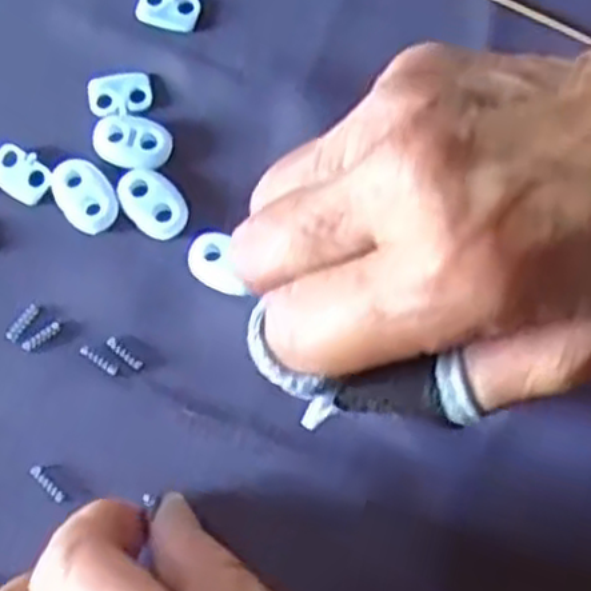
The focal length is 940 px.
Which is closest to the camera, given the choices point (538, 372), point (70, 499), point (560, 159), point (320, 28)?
point (560, 159)

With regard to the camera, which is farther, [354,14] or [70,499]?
[354,14]

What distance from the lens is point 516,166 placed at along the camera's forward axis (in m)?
0.187

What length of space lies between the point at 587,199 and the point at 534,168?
12 mm

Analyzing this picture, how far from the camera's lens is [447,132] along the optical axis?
0.192 m

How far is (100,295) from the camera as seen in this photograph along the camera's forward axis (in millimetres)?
262

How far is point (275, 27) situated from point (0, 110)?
0.282 ft

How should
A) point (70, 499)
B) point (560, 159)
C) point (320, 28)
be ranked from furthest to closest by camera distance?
point (320, 28)
point (70, 499)
point (560, 159)

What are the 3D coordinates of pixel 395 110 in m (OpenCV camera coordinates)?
(0.021, -0.040, 0.202)

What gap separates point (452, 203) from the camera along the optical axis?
183mm

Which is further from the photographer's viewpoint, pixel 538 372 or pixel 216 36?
pixel 216 36

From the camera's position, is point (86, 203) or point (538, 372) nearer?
point (538, 372)

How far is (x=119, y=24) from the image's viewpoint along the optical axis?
0.927ft

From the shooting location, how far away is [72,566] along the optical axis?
197 millimetres

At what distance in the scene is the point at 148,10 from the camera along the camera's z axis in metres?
0.283

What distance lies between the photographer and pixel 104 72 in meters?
0.278

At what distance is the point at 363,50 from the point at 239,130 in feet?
0.153

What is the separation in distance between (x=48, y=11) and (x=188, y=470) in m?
0.145

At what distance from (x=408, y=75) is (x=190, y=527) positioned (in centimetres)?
12.2

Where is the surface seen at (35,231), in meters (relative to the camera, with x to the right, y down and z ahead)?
(-0.074, -0.018, 0.265)

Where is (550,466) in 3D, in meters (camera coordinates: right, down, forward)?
(0.069, 0.046, 0.259)

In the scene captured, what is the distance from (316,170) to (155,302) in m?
0.071

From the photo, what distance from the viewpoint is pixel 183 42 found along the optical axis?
0.927 ft
